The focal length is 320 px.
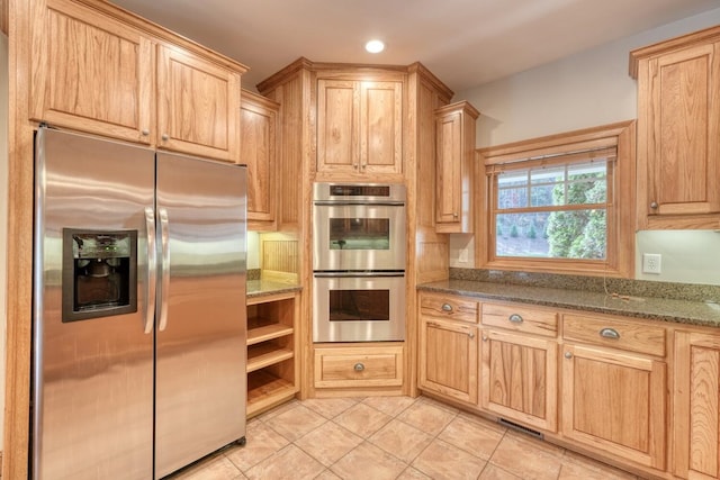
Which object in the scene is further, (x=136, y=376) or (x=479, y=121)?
(x=479, y=121)

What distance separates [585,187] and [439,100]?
1.36 metres

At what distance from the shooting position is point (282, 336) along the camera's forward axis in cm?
262

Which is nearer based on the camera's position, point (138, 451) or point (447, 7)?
point (138, 451)

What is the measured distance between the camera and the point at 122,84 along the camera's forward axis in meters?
1.57

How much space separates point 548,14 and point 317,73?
5.15 ft

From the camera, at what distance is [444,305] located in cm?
238

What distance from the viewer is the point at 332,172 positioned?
250 centimetres

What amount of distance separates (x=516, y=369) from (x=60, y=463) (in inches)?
93.5

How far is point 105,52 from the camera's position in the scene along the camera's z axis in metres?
1.52

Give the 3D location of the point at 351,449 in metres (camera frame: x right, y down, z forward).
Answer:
(-0.05, 1.26, 1.92)

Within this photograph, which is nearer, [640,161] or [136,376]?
[136,376]

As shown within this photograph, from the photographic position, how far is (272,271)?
276cm

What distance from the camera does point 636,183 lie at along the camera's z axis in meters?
2.04

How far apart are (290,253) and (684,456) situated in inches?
101

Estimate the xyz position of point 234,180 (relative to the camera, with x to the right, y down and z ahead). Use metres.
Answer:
(-0.74, -0.35, 1.89)

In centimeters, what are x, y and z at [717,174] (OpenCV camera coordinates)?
(184, -34, 165)

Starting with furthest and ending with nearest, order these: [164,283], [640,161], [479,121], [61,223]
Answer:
[479,121] > [640,161] > [164,283] > [61,223]

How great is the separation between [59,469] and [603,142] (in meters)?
3.50

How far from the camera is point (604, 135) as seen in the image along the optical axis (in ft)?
7.30

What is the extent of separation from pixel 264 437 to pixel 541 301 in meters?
1.93

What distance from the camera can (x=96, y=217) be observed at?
1398mm

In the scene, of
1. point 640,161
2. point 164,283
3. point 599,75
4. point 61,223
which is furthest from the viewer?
point 599,75
